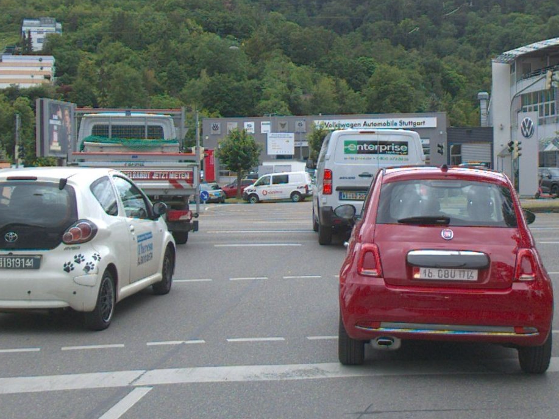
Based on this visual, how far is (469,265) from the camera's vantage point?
6.89 metres

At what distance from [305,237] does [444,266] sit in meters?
12.3

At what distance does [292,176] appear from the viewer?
6746cm

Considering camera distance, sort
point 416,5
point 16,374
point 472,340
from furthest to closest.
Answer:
point 416,5, point 16,374, point 472,340

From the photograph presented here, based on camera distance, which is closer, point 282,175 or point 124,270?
point 124,270

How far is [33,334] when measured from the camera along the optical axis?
9149mm

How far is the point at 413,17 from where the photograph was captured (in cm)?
2799

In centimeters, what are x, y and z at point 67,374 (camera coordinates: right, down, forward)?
(-156, 116, 740)

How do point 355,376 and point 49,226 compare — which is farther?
point 49,226

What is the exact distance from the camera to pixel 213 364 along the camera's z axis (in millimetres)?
7629

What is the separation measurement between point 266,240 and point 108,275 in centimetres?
969

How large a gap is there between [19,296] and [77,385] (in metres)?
1.92

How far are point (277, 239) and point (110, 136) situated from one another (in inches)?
142

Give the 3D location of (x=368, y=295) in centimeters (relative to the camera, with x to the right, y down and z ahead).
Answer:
(63, 57, 695)

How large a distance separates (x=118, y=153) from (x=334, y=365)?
10.9 meters

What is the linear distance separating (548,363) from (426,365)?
3.36 feet

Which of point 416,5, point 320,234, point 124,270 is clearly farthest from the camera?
point 416,5

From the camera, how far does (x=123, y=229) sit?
9.65 m

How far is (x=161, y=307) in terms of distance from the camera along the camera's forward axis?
10529 mm

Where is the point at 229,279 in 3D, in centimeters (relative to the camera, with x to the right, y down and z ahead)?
(-65, 86, 1290)

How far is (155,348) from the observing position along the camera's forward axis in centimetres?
829

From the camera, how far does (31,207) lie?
9.82 metres

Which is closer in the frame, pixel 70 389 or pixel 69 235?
pixel 70 389
